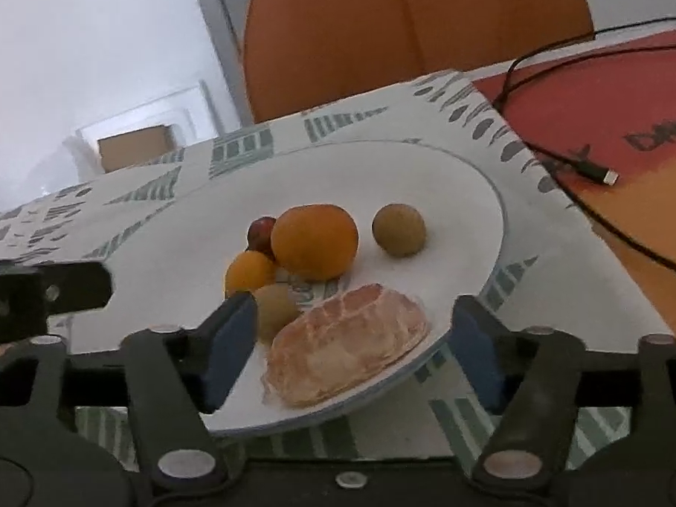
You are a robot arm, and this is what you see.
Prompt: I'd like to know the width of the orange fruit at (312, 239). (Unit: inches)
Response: Roughly 1.6 inches.

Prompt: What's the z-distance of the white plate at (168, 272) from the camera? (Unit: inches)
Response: Roughly 11.5 inches.

